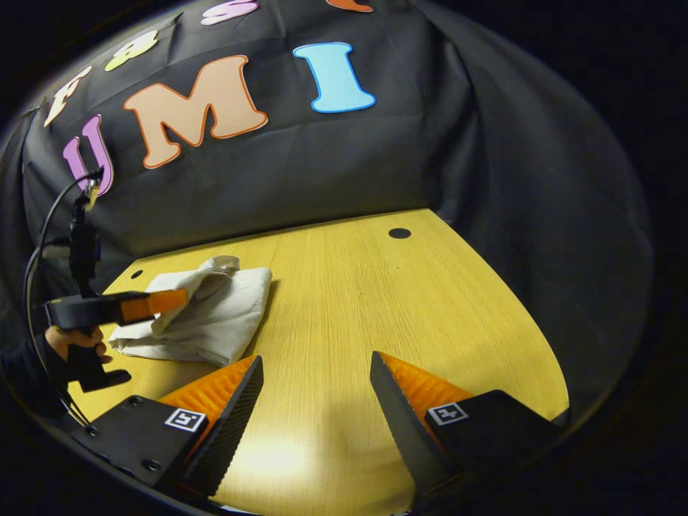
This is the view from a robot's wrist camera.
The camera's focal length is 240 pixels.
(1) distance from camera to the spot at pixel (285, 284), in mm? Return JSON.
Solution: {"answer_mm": 443}
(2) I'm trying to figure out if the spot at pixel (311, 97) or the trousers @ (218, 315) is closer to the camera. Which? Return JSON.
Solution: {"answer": "trousers @ (218, 315)"}
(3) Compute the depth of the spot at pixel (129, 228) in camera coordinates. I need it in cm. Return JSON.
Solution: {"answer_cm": 52.1}
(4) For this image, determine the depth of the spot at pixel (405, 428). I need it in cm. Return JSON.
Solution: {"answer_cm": 7.2}
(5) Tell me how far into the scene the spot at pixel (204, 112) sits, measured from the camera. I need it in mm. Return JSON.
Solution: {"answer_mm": 390}
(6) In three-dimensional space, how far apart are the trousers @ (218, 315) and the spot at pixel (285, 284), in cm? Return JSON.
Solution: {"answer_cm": 15.5}
